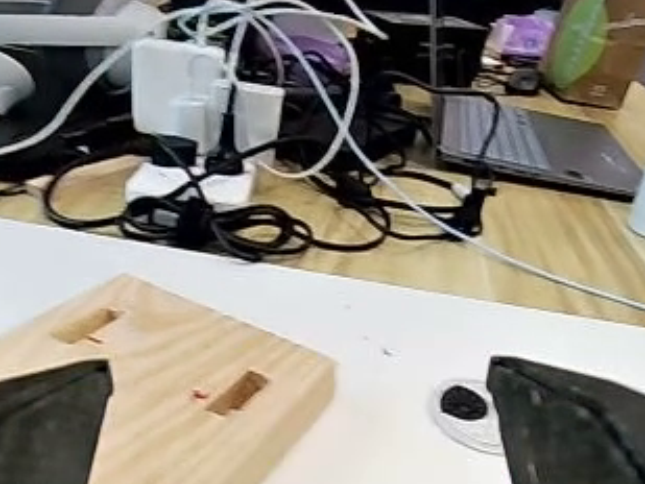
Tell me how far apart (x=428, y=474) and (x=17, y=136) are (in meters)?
0.445

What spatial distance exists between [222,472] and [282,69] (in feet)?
1.497

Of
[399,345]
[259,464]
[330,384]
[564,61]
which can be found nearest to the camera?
[259,464]

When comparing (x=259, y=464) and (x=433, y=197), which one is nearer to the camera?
(x=259, y=464)

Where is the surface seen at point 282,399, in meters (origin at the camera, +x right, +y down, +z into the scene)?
(-0.018, 0.070, 0.273)

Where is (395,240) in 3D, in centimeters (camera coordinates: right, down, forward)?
(5.9, 0.0, 52.3)

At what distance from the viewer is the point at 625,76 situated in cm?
114.7

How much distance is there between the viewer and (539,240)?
0.564 meters

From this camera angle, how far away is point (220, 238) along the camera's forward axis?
0.444 meters

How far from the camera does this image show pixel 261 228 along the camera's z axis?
1.591 ft

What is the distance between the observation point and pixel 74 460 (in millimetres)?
83

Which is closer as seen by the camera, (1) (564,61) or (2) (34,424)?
(2) (34,424)

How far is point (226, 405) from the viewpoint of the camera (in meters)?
0.270

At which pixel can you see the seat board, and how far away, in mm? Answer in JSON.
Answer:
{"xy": [176, 391], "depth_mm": 267}

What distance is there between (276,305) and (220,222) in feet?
0.335

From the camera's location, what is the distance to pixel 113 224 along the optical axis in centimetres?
46.4

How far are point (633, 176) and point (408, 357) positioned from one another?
0.510 m

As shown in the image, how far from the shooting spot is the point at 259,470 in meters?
0.252
